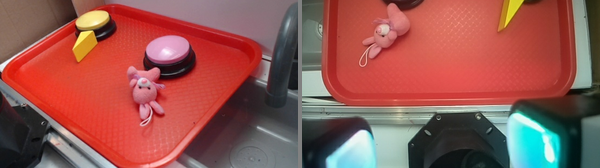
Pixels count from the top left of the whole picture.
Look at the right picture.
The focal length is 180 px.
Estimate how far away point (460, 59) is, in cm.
29.6
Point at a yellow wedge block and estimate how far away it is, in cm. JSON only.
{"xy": [511, 9], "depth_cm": 27.2}
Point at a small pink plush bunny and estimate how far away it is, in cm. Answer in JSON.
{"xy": [387, 32], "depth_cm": 27.5}
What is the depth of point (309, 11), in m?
0.299
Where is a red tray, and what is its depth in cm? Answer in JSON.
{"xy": [457, 68], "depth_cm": 29.5}
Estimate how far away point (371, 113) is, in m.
0.289
